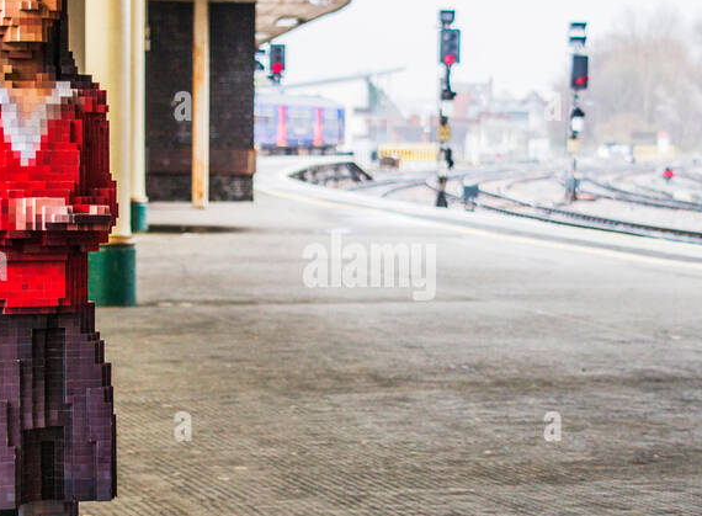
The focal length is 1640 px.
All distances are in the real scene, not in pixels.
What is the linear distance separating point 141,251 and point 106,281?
650cm

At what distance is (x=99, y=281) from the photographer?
1467 cm

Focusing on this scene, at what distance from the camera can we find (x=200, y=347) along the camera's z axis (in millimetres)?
12270

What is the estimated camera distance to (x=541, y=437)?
8.78m

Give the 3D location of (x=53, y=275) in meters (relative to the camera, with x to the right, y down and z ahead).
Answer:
(-0.78, 0.05, 4.34)

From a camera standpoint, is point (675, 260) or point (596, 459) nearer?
point (596, 459)

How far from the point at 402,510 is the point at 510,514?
46 centimetres

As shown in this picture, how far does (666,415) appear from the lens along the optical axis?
9.52m

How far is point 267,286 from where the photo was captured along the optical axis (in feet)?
56.4

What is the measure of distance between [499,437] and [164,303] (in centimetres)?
700

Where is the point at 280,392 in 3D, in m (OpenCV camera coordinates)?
(-0.44, 0.84, 10.25)

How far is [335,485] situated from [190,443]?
121cm

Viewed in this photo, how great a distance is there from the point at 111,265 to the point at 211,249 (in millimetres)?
7237

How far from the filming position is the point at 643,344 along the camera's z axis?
12950 mm

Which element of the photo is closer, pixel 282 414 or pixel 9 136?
pixel 9 136

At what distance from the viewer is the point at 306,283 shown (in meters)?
17.6

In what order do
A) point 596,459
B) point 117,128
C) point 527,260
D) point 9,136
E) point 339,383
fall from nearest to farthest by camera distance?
point 9,136
point 596,459
point 339,383
point 117,128
point 527,260

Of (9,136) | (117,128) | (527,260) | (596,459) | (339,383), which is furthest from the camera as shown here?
(527,260)

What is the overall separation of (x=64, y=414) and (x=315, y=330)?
925 centimetres

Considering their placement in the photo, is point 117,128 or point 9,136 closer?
point 9,136

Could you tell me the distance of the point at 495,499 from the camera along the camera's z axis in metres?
7.27

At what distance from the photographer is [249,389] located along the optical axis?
33.8 feet

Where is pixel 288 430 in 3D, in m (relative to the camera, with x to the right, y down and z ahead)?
(-0.34, 0.94, 8.91)
